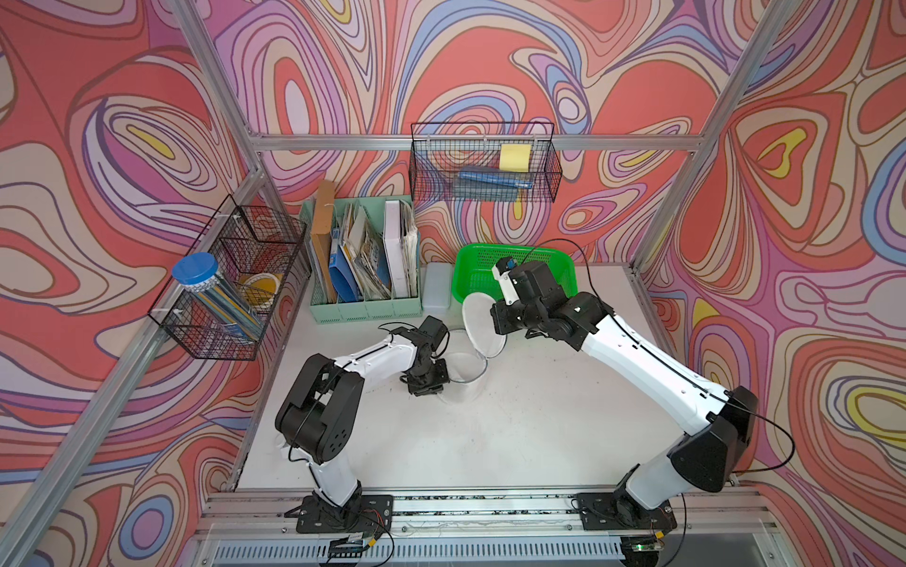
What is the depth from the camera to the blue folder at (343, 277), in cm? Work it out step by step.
Real size ≈ 16.0 cm
Edges: (333, 252), (353, 302)
Apparent size = √((353 - 333)² + (302 - 252)²) = 54 px
Focal length ≈ 350 px
Distance = focal length · real size / apparent size = 350 · 16.0 / 54 = 103.7 cm
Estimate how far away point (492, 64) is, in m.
0.807
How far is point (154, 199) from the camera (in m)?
0.637
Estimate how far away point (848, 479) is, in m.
0.592
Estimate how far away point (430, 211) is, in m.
1.107
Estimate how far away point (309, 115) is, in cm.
87.6
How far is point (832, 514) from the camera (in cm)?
62.1
